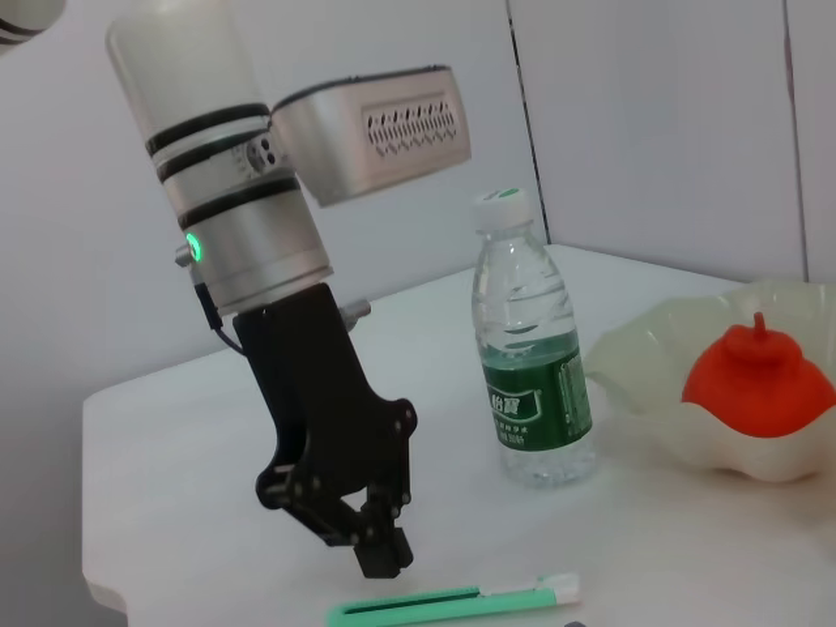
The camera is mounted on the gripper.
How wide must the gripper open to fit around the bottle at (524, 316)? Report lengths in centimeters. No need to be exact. My estimate is 6 centimetres.
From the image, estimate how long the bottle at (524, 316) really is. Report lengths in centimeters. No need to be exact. around 18 centimetres
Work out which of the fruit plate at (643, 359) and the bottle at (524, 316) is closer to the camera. The bottle is the nearer one.
